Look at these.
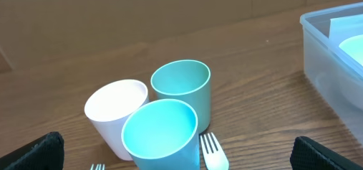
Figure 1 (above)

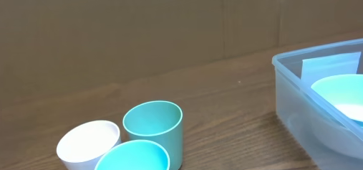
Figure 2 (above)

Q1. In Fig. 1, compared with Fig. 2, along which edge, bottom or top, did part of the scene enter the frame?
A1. Bottom.

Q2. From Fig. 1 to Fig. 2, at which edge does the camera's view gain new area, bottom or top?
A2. Top.

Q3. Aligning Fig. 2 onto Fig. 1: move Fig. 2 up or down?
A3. Up.

